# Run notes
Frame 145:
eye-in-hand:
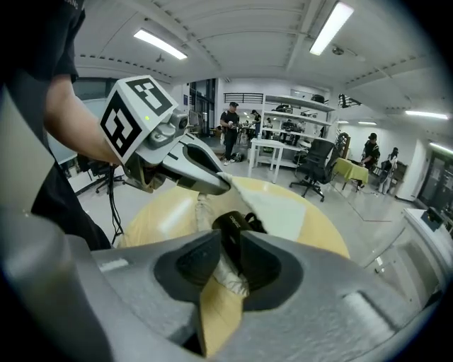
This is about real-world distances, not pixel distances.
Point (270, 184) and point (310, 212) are 21.3cm apart.
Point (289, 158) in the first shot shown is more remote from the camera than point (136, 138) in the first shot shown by 296.0cm.
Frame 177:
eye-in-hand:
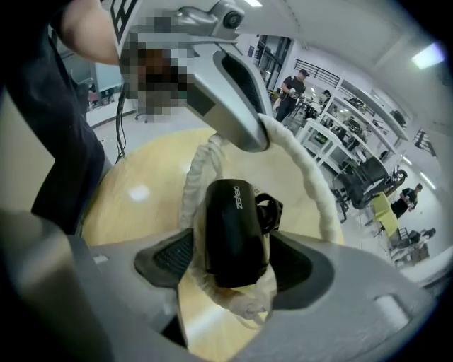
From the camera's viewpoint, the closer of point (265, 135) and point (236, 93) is point (236, 93).
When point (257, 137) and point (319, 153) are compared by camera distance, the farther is point (319, 153).
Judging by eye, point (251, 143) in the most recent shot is 9.3cm from the camera.
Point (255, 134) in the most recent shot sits 8.5cm from the camera.
